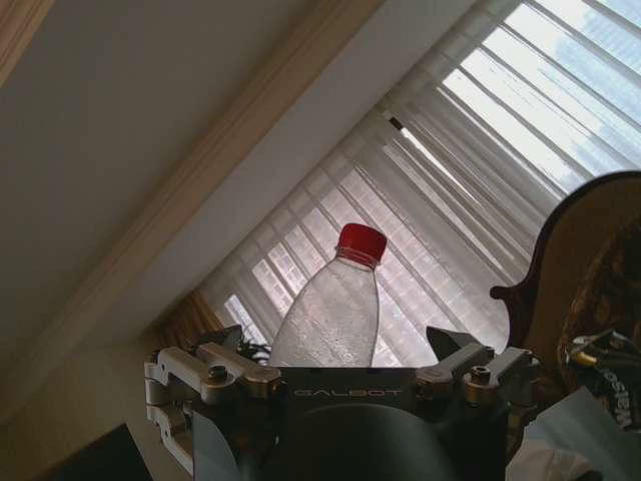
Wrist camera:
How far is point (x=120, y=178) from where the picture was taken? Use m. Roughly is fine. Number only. 1.97
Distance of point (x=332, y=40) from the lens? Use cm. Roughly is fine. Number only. 187
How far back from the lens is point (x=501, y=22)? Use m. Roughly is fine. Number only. 2.43
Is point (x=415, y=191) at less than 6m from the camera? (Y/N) Y
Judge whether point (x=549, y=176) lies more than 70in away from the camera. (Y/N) Y
